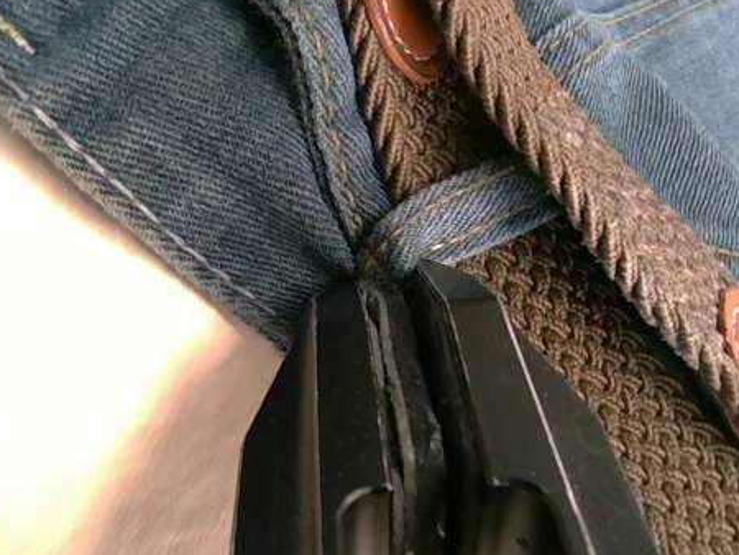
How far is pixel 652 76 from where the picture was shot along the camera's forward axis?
0.141 meters

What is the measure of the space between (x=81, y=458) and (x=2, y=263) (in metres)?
0.026

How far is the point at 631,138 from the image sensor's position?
13.2 cm

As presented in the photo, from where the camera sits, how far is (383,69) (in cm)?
9.3

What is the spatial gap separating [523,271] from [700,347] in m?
0.026

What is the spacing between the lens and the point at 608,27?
141mm

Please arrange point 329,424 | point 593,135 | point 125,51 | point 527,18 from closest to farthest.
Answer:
point 329,424 < point 125,51 < point 593,135 < point 527,18

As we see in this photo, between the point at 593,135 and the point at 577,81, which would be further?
the point at 577,81

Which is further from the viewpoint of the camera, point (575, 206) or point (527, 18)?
point (527, 18)

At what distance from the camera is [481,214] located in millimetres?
95

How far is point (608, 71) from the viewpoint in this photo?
0.132 m

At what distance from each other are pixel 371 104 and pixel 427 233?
2.0 centimetres

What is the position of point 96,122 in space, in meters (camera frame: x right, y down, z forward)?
(-0.035, -0.020, 0.081)

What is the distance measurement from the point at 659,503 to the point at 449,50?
0.227 feet

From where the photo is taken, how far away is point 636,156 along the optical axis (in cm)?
13.1

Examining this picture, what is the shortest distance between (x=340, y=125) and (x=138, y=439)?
0.166 ft

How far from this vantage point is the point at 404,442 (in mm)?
63

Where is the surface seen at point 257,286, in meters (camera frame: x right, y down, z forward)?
(-0.016, 0.001, 0.090)

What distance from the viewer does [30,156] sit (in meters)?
0.083

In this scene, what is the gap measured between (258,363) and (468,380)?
4.1 centimetres

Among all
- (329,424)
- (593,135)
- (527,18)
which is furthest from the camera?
(527,18)

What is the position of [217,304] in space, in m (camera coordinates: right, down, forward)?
(-0.022, 0.004, 0.094)

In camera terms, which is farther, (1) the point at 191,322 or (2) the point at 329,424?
(1) the point at 191,322
